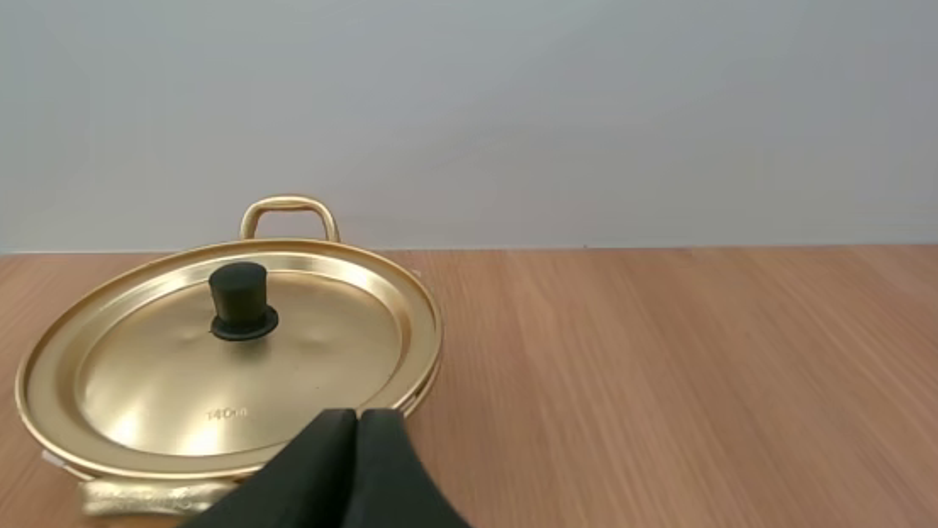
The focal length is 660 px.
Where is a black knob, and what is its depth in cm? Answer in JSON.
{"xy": [240, 303], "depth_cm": 25.6}
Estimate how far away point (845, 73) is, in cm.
44.4
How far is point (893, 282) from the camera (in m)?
0.457
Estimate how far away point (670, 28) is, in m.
0.428
